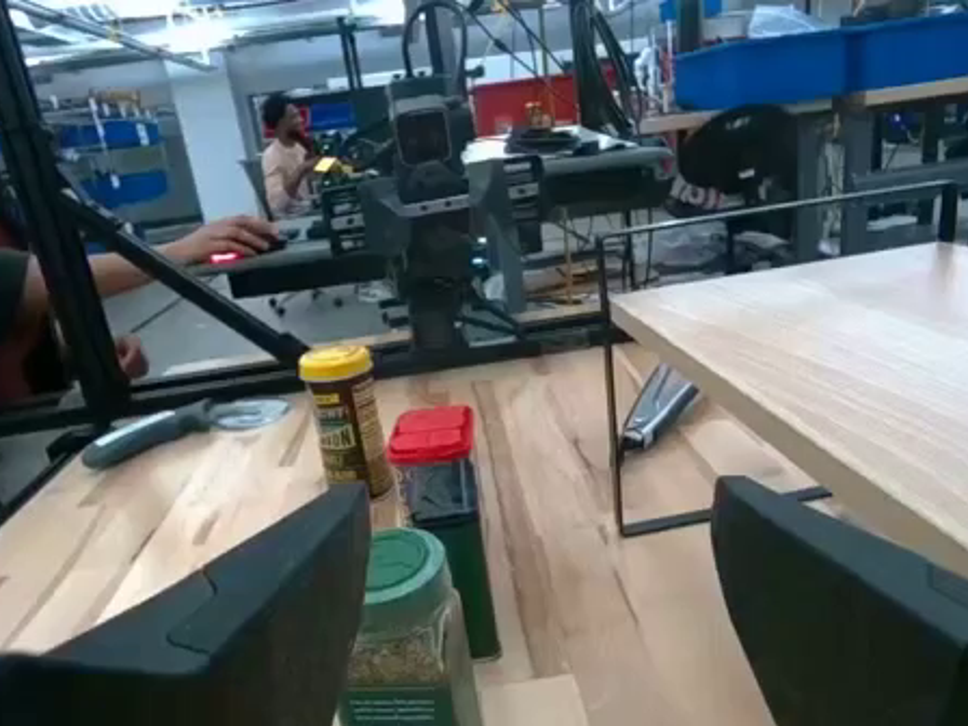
lateral gap to the green-lidded jar at (x=411, y=709) = left by 3.4 centimeters
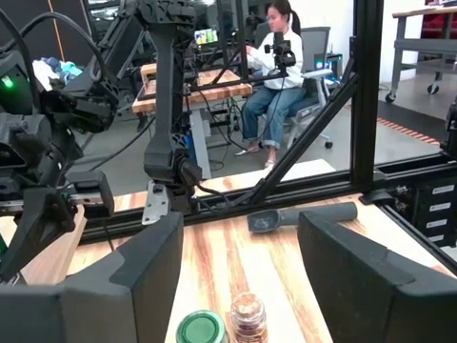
lateral gap to the green-lidded jar at (x=201, y=329) = left by 2.5 centimeters
